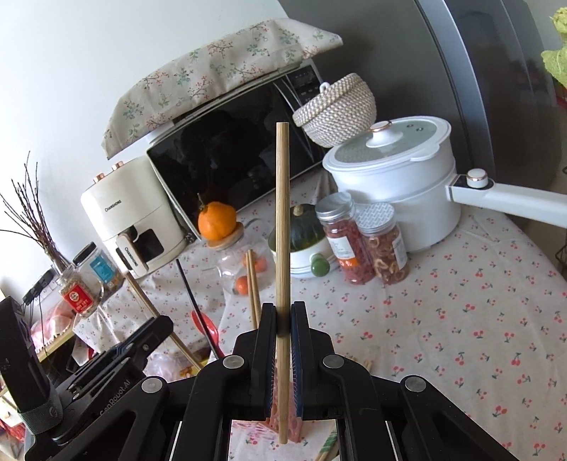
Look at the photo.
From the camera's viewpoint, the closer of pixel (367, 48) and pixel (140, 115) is pixel (140, 115).
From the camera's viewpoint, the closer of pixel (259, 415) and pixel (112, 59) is pixel (259, 415).
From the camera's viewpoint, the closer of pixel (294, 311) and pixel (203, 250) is pixel (294, 311).
